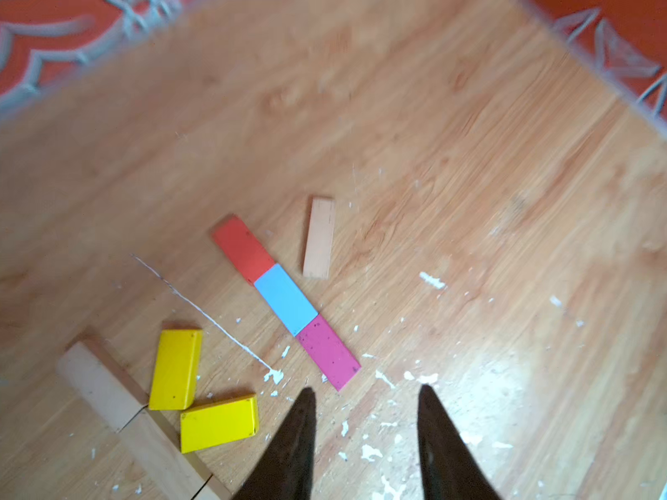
Q1. Hit the red block near [232, 235] from its right side, as seen in the image: would it move toward the picture's middle?
A1. no

Q2. Tearing strips off a print of this image starting at its top, which of the red block near [232, 235] or the magenta block near [318, 339] is torn away first?
A2. the red block

Q3. Which side of the blue block near [277, 287] do I put my fingers on to slide it closer to the gripper, left or right, in the camera view?
A3. left

Q4. Cropping away the half of the image without the red block near [232, 235], which half would be kept, right or left?
A4. left

Q5. From the wrist camera's view, if the gripper slides left, is it moving away from or toward the magenta block near [318, 339]?
A5. toward

